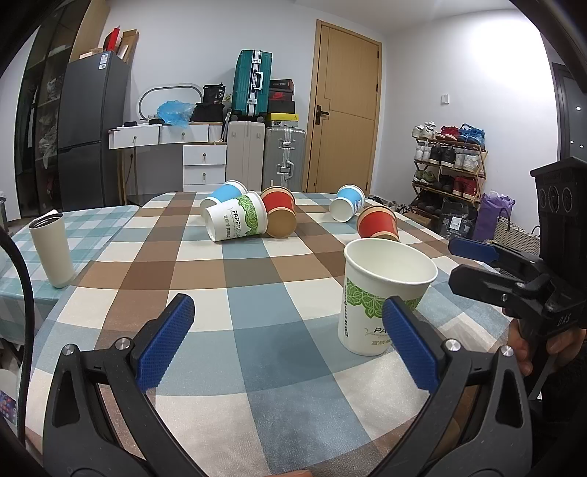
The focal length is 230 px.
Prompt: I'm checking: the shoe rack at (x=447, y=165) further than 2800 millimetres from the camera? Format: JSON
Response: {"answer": false}

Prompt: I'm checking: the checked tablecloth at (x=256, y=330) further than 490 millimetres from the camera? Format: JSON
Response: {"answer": false}

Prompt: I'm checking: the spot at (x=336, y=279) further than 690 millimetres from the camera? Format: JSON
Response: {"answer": false}

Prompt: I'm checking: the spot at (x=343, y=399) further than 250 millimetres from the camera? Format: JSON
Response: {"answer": false}

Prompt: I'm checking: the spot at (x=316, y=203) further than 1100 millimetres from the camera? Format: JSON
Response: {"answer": false}

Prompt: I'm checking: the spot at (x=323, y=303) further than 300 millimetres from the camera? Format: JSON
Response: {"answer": false}

